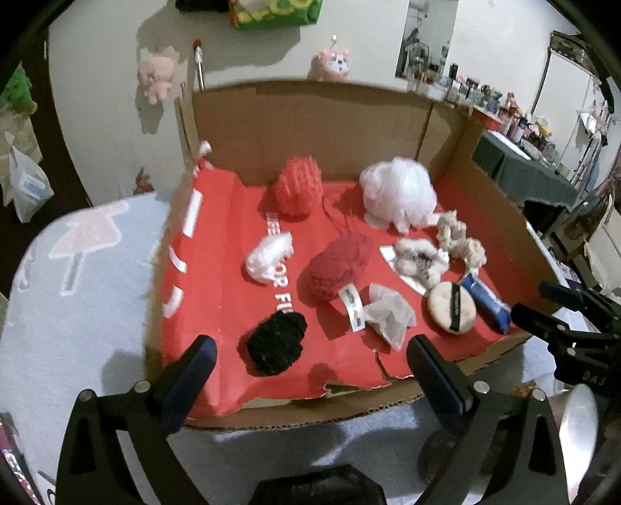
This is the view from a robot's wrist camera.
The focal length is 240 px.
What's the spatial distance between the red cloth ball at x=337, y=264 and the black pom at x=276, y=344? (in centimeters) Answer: About 7.5 centimeters
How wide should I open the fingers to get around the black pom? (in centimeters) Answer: About 4.5 centimeters
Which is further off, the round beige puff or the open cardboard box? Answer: The open cardboard box
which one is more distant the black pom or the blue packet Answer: The blue packet
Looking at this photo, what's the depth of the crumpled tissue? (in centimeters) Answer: About 17.2 centimeters
